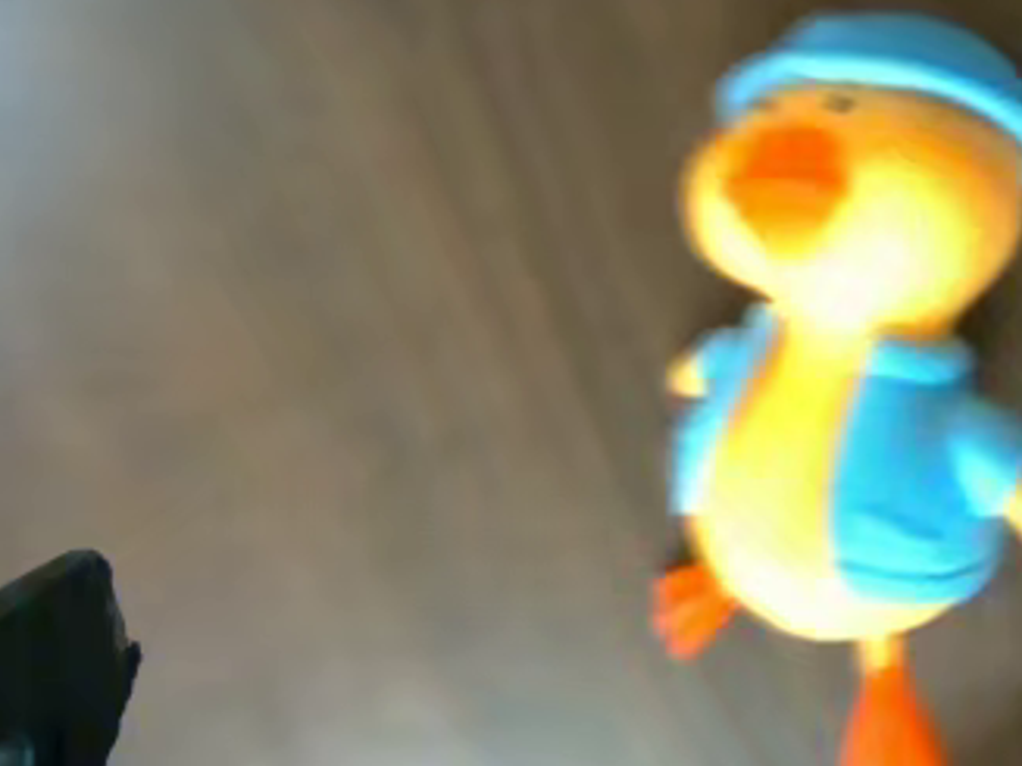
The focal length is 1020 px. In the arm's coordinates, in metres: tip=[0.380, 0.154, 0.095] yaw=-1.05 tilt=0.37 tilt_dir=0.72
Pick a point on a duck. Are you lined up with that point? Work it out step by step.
Duck: pixel (861, 476)
Going straight down, the gripper lands at: (657, 365)
Offset right in the image ≈ 0.032 m
Offset up in the image ≈ -0.006 m
Image right, in the arm's axes = (cos(yaw), sin(yaw)) = (cos(-1.05), sin(-1.05)) = (0.498, -0.867)
Image up, in the arm's axes = (-sin(yaw), cos(yaw)) = (0.867, 0.498)
Move = offset right × image right + offset up × image up = 0.032 × (0.498, -0.867) + (-0.006) × (0.867, 0.498) = (0.011, -0.031) m
Goal = tip + move = (0.380, 0.154) + (0.011, -0.031) = (0.391, 0.123) m
Distance to move = √(0.011² + (-0.031)²) = 0.033 m
Lined up (within 0.02 m)? 0.033 ≥ 0.02, so no
